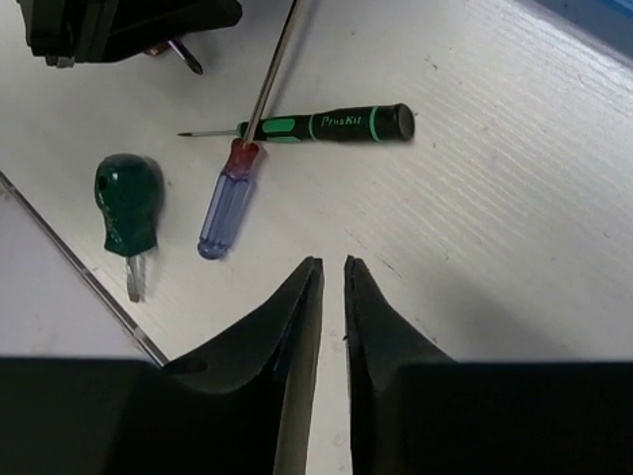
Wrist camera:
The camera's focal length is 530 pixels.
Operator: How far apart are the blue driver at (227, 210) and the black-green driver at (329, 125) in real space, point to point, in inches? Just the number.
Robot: 3.2
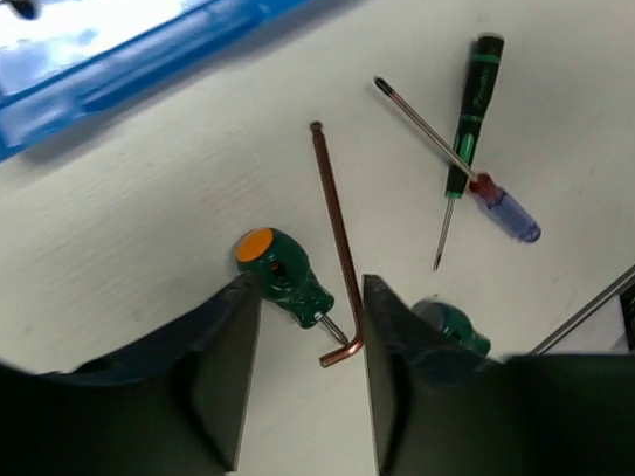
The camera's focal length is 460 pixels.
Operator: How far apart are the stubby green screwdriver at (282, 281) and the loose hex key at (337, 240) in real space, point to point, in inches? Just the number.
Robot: 2.0
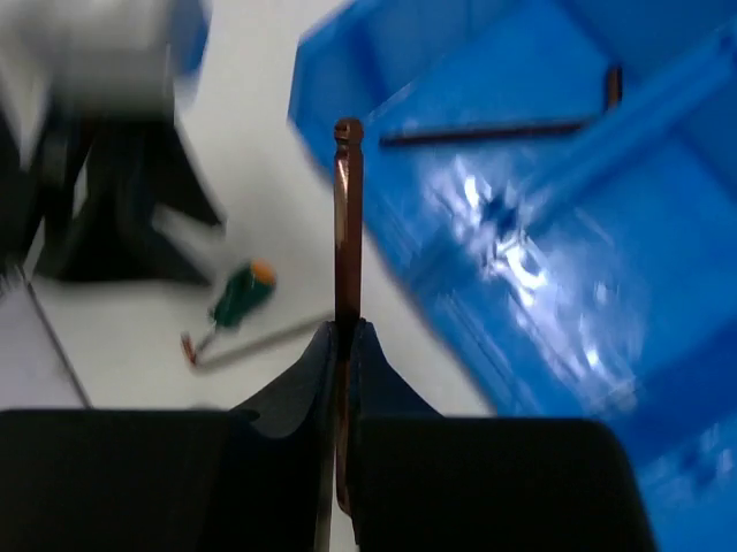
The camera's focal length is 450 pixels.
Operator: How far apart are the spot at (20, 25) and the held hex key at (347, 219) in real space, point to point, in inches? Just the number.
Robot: 5.1
